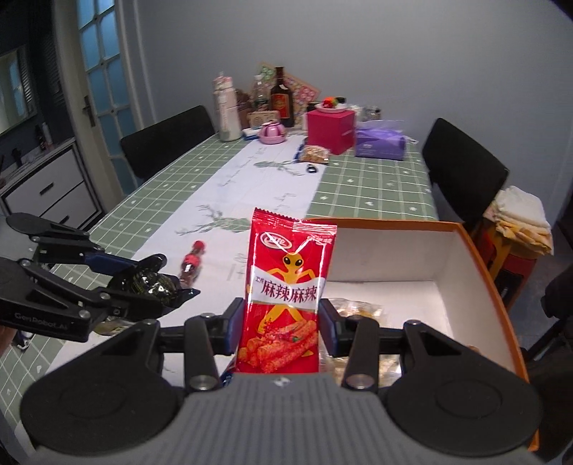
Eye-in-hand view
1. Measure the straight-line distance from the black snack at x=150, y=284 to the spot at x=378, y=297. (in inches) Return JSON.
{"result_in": 12.0}
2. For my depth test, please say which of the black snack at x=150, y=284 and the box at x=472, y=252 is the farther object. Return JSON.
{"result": "box"}
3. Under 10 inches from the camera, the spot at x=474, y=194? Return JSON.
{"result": false}
